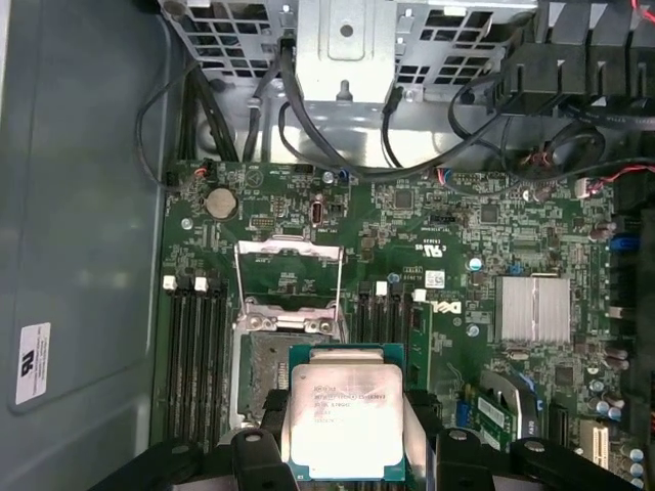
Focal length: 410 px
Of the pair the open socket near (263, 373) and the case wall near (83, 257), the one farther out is the open socket.
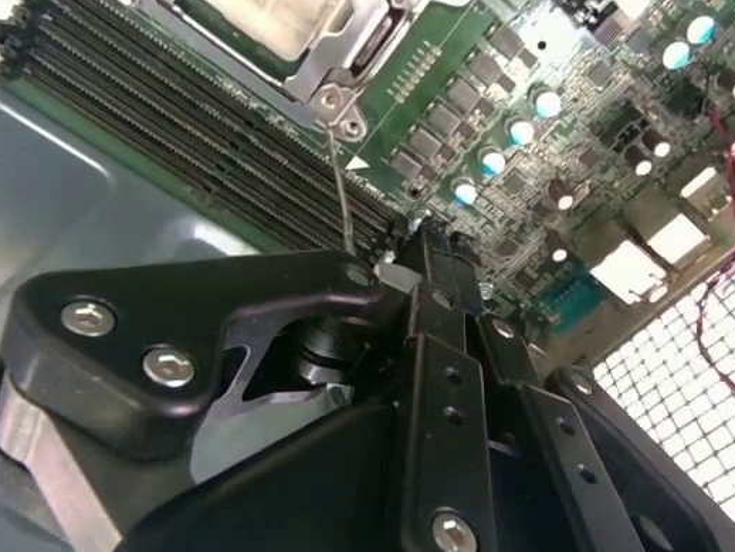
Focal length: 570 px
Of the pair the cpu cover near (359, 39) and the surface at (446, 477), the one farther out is the cpu cover near (359, 39).
